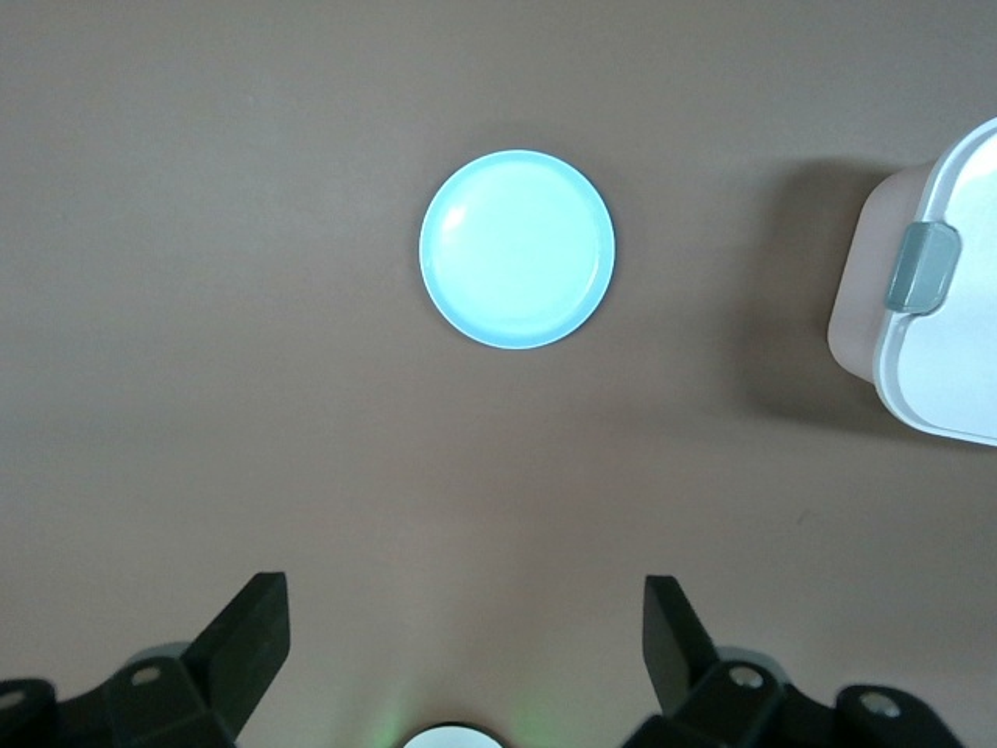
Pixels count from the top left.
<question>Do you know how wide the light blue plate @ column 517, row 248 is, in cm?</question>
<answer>18.5 centimeters</answer>
